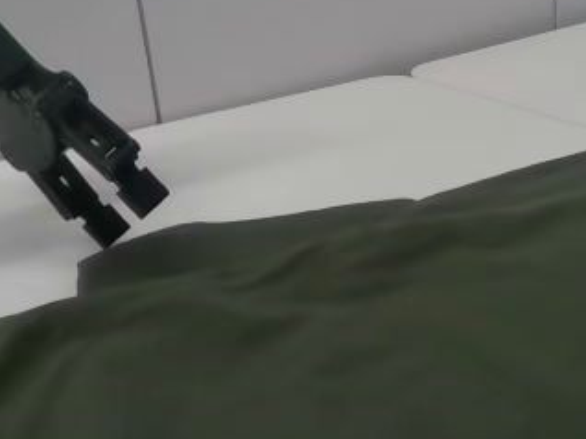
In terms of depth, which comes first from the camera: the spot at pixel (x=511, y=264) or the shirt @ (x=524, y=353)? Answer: That's the shirt @ (x=524, y=353).
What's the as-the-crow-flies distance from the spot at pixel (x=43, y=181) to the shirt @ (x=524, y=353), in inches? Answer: I'd say 11.3 inches.
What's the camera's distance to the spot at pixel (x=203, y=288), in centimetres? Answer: Maybe 51.8 centimetres.
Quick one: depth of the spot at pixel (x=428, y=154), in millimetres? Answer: The camera is 694 millimetres from the spot at pixel (x=428, y=154).
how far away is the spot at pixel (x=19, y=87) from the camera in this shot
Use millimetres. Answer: 567 millimetres or so.
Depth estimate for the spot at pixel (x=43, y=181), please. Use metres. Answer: It's about 0.596 metres away.
